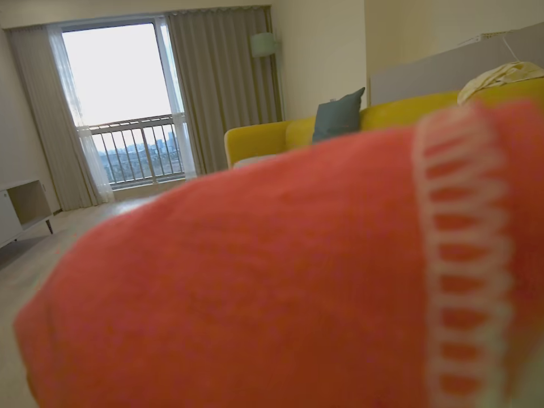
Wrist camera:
From the camera, how far is pixel (50, 18)? Give it in feet. Digits only.
8.7
From the camera, how far is pixel (117, 192)? Give it in feet. Digits only.
10.9
From the camera, how far is pixel (415, 32)? Give it in feet. Digits only.
5.9
